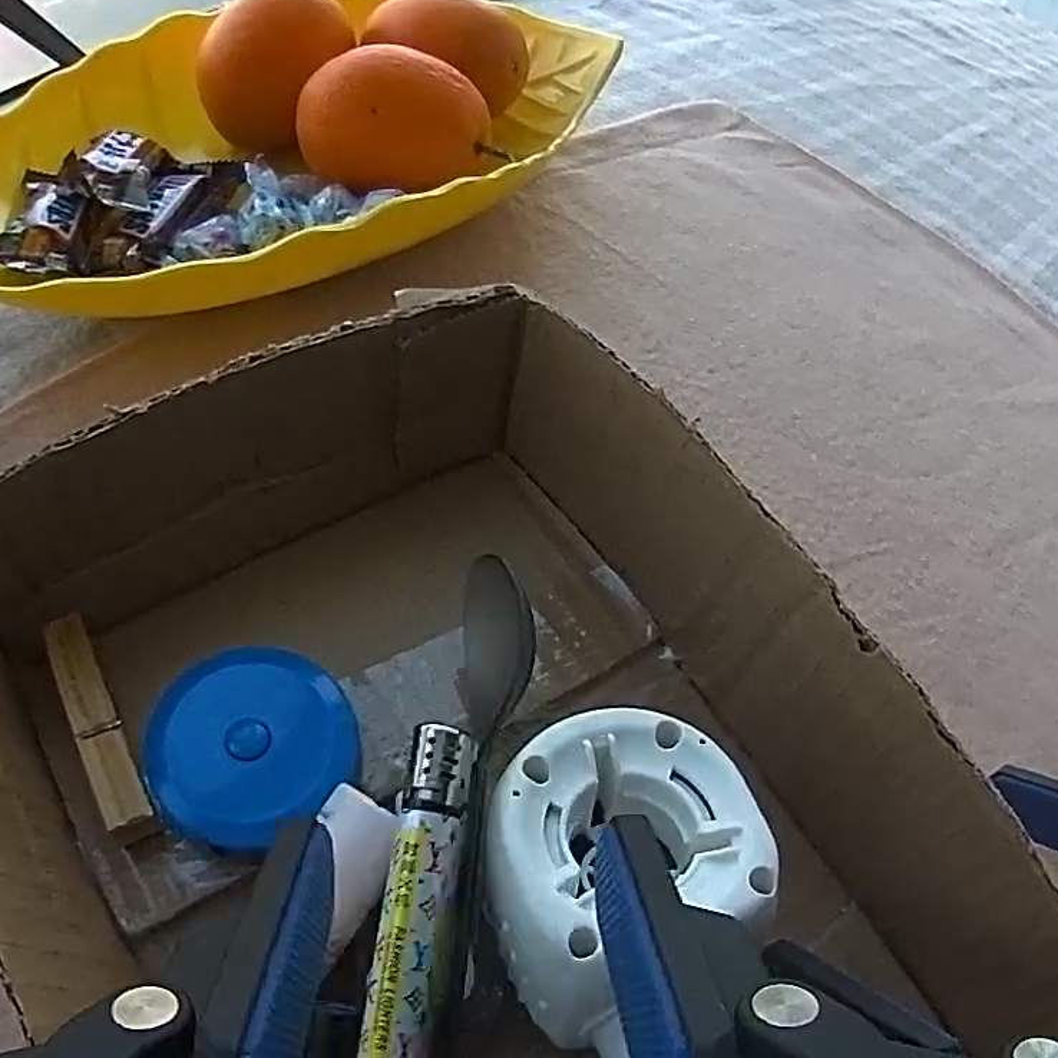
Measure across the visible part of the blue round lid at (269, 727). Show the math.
True size ≈ 5.0 cm
Endpoints: (157, 807), (335, 681)
Size in pixels = √((335 − 157)² + (807 − 681)²) = 218 px
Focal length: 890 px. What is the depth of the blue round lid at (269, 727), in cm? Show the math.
Depth = focal length × true size / size in pixels = 890 × 5.0 / 218 = 20.4 cm
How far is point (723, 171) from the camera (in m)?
0.365
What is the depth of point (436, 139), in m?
0.287
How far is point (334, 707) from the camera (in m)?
0.197
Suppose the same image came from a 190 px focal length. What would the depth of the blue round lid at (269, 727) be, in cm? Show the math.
Depth = focal length × true size / size in pixels = 190 × 5.0 / 218 = 4.4 cm
